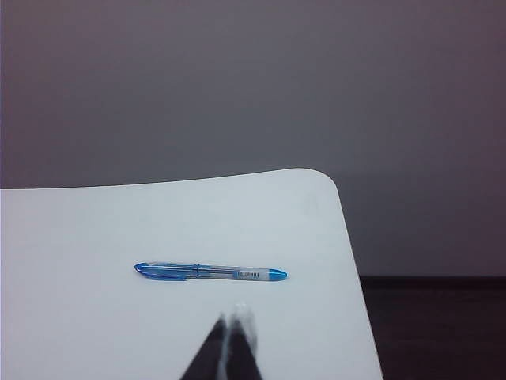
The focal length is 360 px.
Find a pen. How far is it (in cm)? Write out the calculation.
Location: (211, 273)
Edges: (136, 271), (288, 274)
Size in pixels = √((288 - 136)² + (274 - 271)²) = 152 px
Actual size ≈ 15.2 cm
Depth = focal length · actual size / size in pixels = 360 · 15.2 / 152 = 36.0 cm
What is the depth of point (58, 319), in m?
0.328
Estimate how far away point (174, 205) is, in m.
0.446
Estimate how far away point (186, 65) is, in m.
0.730
